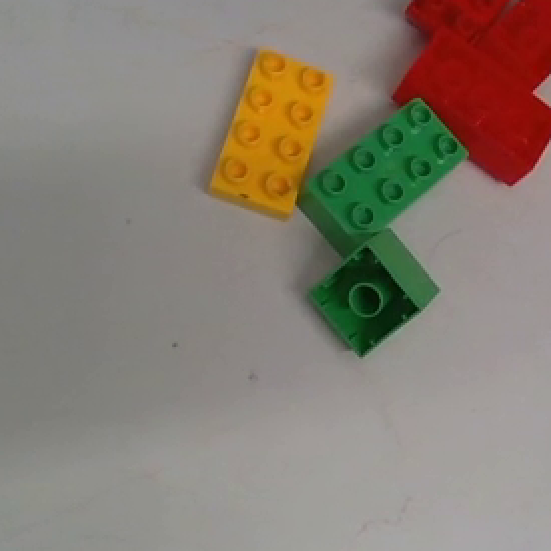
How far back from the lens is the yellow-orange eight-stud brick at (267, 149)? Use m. Measured from the camera, the yellow-orange eight-stud brick at (267, 149) is 0.298 m away.
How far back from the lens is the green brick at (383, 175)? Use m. Measured from the camera, the green brick at (383, 175) is 0.300 m away.
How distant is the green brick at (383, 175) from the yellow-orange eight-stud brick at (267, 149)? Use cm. From the yellow-orange eight-stud brick at (267, 149) to the green brick at (383, 175) it is 4.5 cm.
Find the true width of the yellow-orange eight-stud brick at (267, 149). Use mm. The real-world width of the yellow-orange eight-stud brick at (267, 149) is close to 30 mm.
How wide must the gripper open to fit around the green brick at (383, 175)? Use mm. The physical width of the green brick at (383, 175) comes out to 30 mm.
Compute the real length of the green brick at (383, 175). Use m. In real life, the green brick at (383, 175) is about 0.066 m long.
